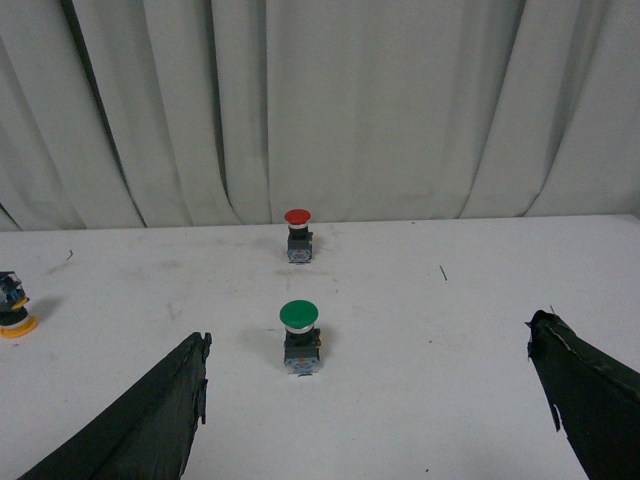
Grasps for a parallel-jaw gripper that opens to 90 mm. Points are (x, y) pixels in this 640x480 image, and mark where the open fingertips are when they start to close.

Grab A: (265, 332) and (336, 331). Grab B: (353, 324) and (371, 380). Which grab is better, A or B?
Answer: A

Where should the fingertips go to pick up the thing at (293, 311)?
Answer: [[272, 334], [329, 334]]

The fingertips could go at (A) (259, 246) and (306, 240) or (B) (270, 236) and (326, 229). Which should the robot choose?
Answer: B

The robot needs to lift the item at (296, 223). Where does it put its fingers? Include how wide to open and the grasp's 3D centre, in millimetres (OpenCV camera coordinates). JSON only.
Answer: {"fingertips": [[279, 233], [318, 231]], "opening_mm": 58, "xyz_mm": [-32, -18, 596]}

